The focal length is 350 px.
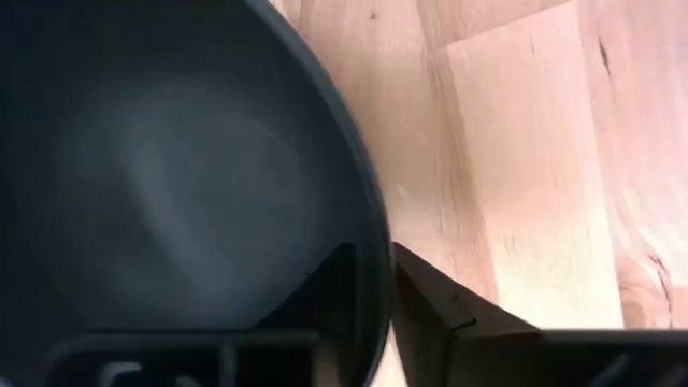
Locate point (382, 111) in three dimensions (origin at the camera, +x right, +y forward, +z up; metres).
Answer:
(0.015, 0.135, 0.033)

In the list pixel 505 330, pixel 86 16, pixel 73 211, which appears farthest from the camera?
pixel 73 211

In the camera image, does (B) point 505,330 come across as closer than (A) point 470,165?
Yes

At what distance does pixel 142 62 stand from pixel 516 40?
0.420 feet

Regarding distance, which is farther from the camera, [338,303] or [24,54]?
[24,54]

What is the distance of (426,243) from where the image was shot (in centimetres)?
14.6

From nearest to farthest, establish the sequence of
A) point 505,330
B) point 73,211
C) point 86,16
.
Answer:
point 505,330
point 86,16
point 73,211

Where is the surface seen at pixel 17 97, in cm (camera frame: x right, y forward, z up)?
(-11.2, 11.9, 3.4)

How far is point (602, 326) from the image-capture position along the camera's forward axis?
0.136 m

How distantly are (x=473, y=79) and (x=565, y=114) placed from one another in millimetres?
34

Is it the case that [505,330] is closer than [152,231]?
Yes

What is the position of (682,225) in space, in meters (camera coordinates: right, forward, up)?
(0.117, 0.119, -0.010)

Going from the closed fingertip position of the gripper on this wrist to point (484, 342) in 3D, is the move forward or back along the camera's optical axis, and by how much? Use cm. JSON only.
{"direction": "back", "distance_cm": 6.0}

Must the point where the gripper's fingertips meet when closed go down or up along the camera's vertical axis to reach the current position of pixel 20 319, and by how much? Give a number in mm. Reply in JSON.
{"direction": "down", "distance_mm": 26}

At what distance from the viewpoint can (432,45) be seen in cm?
12.4

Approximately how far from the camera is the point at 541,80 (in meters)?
0.118

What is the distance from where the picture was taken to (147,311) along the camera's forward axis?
0.138m

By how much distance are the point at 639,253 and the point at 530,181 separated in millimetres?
46

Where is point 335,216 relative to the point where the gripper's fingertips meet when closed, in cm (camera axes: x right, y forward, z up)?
(-1.3, 1.2, 1.2)

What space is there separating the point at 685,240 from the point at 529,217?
5.0 centimetres

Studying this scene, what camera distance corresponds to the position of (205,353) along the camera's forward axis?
35 mm

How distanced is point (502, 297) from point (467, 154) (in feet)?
0.203

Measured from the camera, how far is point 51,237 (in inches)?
5.19

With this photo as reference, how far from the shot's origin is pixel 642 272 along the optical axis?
127 mm

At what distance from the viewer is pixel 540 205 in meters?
0.130

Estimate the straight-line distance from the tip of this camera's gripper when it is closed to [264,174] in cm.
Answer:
5.2

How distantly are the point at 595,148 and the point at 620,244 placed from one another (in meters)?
0.037
